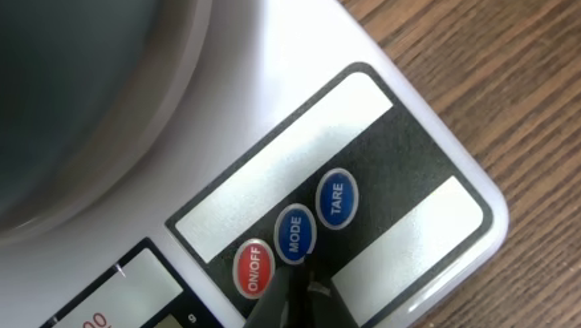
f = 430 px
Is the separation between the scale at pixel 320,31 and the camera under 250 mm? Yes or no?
Yes.
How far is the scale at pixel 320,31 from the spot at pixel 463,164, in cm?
5.1
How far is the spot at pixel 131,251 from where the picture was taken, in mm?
118
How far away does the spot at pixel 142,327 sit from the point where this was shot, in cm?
11.8
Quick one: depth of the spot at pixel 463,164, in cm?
11.1
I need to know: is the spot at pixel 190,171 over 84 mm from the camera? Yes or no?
Yes.
